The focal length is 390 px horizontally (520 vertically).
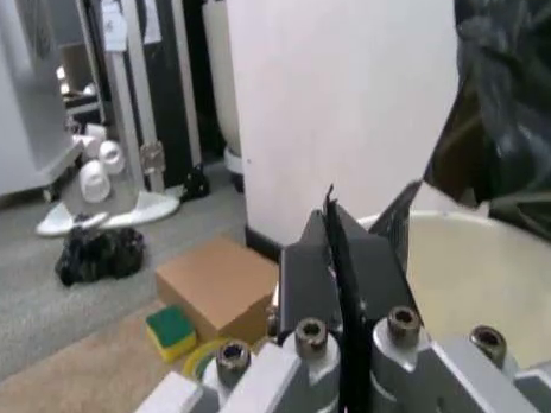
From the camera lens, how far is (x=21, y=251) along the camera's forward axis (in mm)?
1222

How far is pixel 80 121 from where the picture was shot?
2165 mm

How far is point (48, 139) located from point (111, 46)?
0.695 m

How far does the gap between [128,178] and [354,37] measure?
1.303m

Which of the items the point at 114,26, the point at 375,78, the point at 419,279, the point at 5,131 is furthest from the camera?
the point at 5,131

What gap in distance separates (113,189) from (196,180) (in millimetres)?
428

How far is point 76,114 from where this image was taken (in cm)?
215.3

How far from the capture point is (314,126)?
0.750 m

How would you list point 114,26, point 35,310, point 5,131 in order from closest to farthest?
point 35,310, point 114,26, point 5,131

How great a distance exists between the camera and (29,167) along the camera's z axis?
1537 millimetres

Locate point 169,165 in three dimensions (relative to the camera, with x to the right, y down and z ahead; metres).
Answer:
(-0.364, -0.104, 1.351)

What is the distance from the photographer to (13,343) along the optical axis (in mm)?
828

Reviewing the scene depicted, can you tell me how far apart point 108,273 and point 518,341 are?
0.933m

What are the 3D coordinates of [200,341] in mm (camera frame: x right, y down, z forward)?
(-144, 195, 743)

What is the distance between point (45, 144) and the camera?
1654 mm

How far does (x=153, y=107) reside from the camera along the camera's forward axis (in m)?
1.285

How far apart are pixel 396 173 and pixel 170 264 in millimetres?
544

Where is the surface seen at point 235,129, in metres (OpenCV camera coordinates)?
(-0.136, -0.198, 1.359)

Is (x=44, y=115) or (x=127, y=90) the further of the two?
(x=44, y=115)

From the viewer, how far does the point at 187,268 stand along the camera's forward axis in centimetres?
87.8

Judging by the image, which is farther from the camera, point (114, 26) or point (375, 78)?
point (114, 26)

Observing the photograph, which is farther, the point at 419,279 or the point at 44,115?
the point at 44,115

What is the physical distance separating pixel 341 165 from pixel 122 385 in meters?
0.490
